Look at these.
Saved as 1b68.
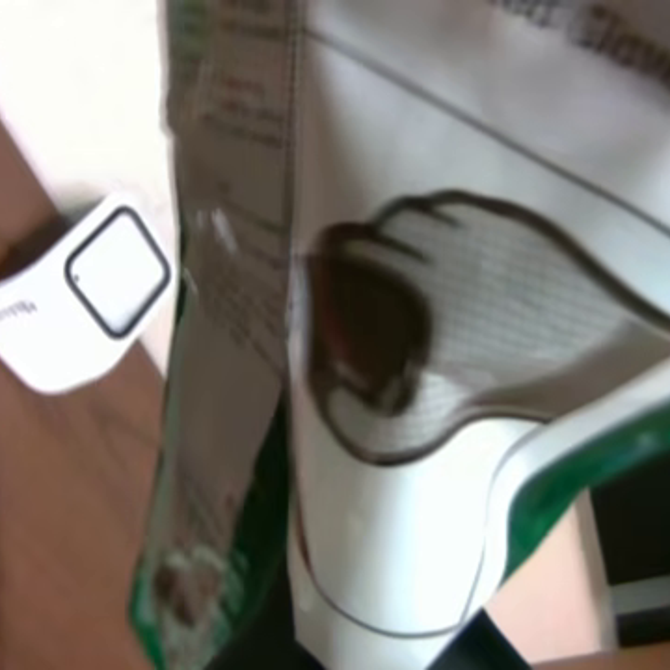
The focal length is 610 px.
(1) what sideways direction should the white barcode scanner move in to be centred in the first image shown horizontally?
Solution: right
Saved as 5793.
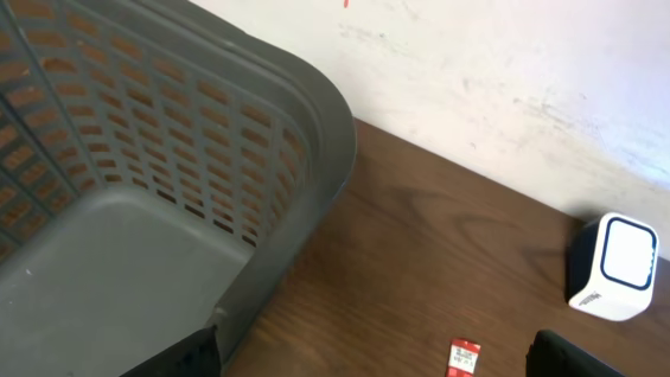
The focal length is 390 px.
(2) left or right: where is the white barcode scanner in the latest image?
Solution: right
